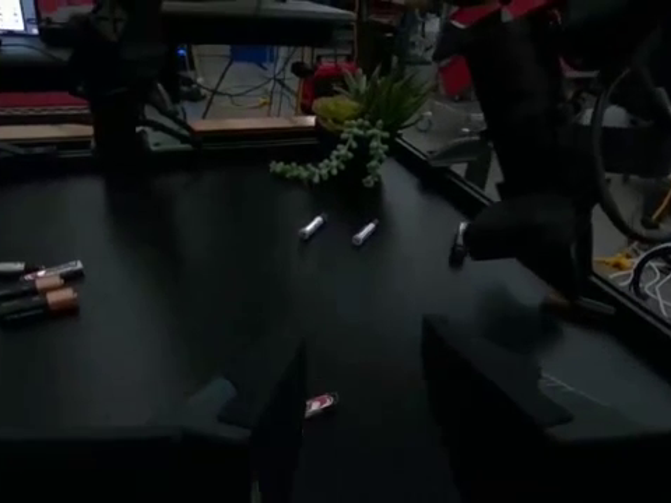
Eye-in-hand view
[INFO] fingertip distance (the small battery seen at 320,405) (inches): 6.6
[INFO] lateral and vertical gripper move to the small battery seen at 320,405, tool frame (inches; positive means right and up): [-0.4, -4.6]
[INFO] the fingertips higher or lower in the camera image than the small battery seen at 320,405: higher
